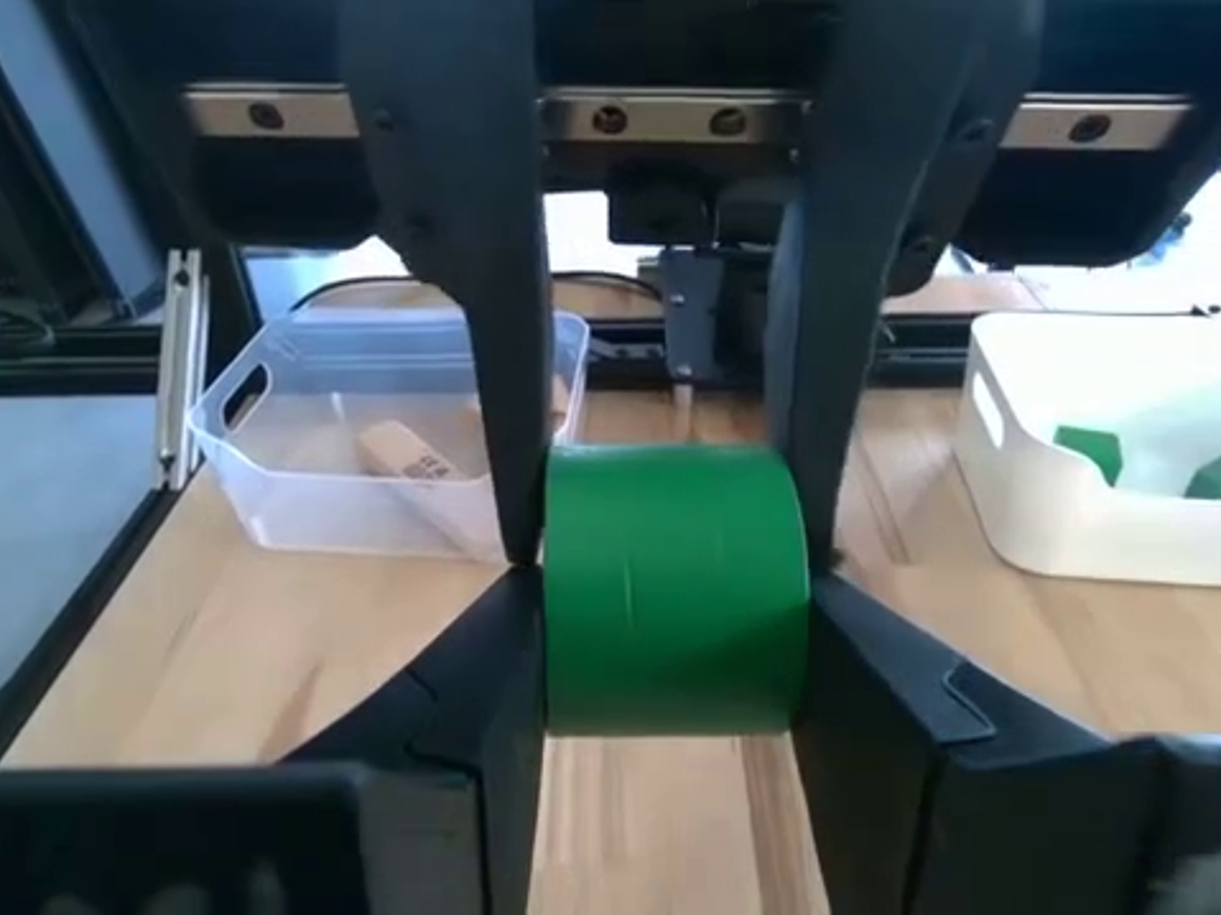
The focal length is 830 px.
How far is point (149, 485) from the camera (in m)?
0.52
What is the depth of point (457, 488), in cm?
40.8
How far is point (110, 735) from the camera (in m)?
0.36
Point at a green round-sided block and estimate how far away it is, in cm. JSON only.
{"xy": [674, 518], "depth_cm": 9.8}
